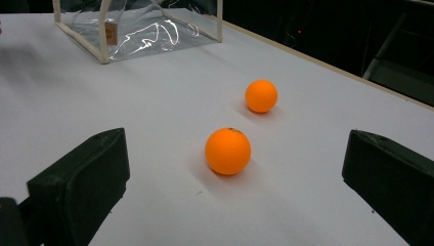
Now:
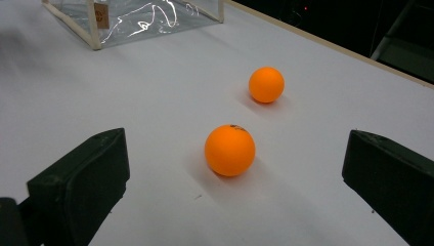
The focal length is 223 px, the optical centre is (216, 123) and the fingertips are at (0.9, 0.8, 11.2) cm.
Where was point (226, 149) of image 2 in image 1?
[224, 150]
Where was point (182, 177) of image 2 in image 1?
[183, 176]
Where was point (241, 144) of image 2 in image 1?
[238, 144]
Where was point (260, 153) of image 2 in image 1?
[255, 156]
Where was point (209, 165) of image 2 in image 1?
[208, 164]
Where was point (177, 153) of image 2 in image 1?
[178, 154]
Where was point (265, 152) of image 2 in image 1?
[261, 155]
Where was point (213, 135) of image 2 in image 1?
[213, 137]
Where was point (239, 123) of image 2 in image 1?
[236, 127]
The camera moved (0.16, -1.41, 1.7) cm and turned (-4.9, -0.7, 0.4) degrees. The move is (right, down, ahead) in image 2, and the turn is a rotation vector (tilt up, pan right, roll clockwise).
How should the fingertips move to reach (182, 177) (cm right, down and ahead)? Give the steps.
Same point in image 1: (183, 176)
Lens distortion: small
With the camera's turn undone = (183, 176) rotated by (4.9, 0.7, -0.4) degrees = (187, 156)
Parallax in y = 156 - 177 = -21 px
Pixels from centre = 156 - 123 = 33 px
Depth = (focal length * move down - pixels from centre * move ahead) / parallax = (223 * (-1.41) - 33 * 1.7) / (-21) = (-314.43 - 56.1) / (-21) = -370.53 / (-21) = 17.6 cm
Right of the camera = (x - centre x) * depth / focal length = (182 - 216) * 17.6 / 223 = -2.7 cm
Down from the camera = (y - centre y) * depth / focal length = (177 - 123) * 17.6 / 223 = 4.3 cm
Offset = (right, down, depth) - fingertips = (-2.7, 4.3, 17.6) - (0.9, 0.8, 11.2) = (-3.6, 3.5, 6.4) cm
Between the fingers? no
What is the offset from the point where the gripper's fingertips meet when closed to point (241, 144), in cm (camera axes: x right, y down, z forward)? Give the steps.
Same point in image 1: (238, 144)
Lens distortion: small
With the camera's turn undone = (238, 144) rotated by (4.9, 0.7, -0.4) degrees = (241, 125)
Parallax in y = 125 - 144 = -19 px
Pixels from centre = 125 - 123 = 2 px
Depth = (focal length * move down - pixels from centre * move ahead) / parallax = (223 * (-1.41) - 2 * 1.7) / (-19) = (-314.43 - 3.4) / (-19) = -317.83 / (-19) = 16.7 cm
Right of the camera = (x - centre x) * depth / focal length = (241 - 216) * 16.7 / 223 = 1.9 cm
Down from the camera = (y - centre y) * depth / focal length = (144 - 123) * 16.7 / 223 = 1.6 cm
Offset = (right, down, depth) - fingertips = (1.9, 1.6, 16.7) - (0.9, 0.8, 11.2) = (1.0, 0.8, 5.5) cm
Between the fingers? no
